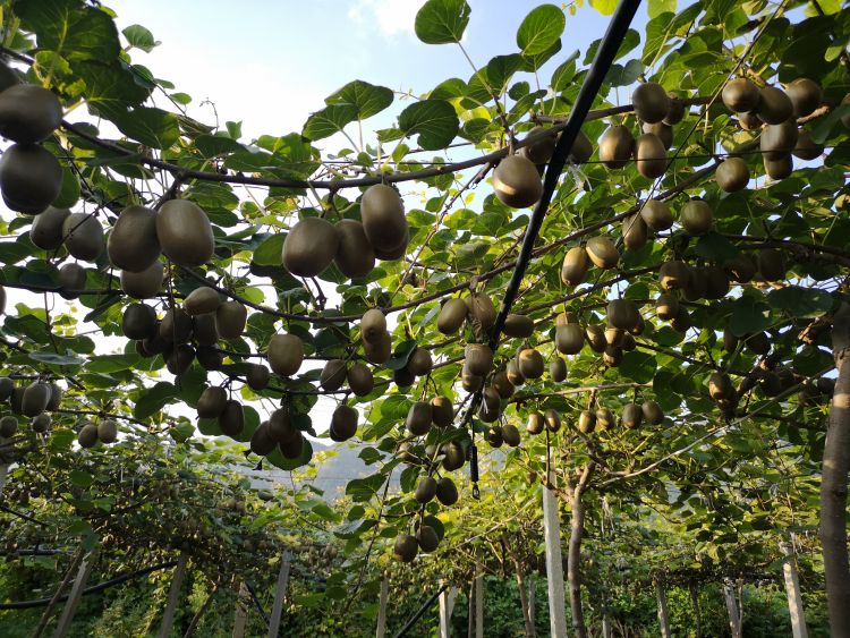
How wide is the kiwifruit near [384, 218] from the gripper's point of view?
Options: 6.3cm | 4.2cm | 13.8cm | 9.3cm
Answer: 4.2cm
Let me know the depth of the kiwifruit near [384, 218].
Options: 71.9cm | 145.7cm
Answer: 71.9cm
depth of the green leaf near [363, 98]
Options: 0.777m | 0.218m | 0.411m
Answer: 0.777m
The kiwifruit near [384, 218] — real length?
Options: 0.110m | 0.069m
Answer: 0.069m
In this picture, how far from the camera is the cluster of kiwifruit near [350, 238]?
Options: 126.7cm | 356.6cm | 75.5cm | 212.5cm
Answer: 75.5cm
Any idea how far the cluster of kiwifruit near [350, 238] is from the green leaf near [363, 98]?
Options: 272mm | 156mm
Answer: 156mm
